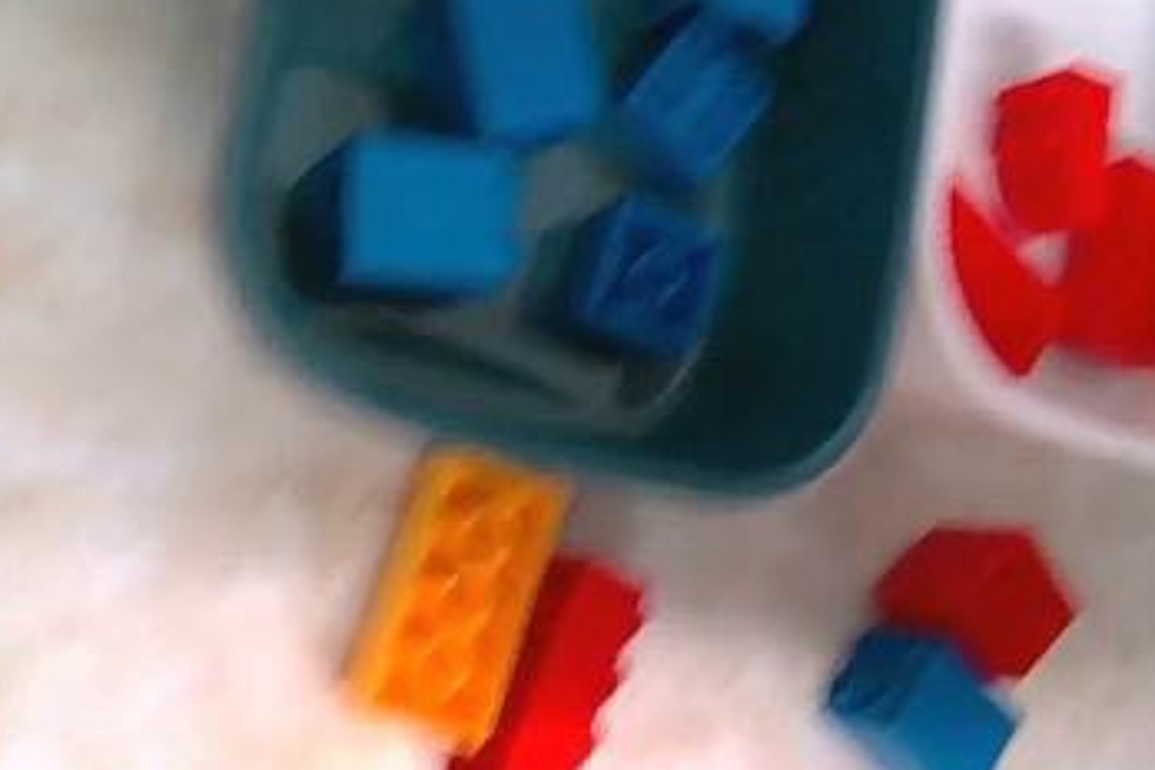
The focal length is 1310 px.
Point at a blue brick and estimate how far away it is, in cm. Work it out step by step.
Location: (403, 214)
Endpoints: (293, 215), (516, 215)
Span in pixels = 516 − 293 = 223 px
Physical span ≈ 5.4 cm
Distance = focal length × physical span / span in pixels = 1310 × 5.4 / 223 = 31.7 cm
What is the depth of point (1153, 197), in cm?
42.2
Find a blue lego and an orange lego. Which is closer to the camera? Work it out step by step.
Blue lego: pixel (911, 701), depth ≈ 35.6 cm
Orange lego: pixel (439, 638), depth ≈ 30.6 cm
Compare the depths: 30.6 < 35.6
Closer to the camera: orange lego
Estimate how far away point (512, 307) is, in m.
0.340
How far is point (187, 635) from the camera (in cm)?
30.0
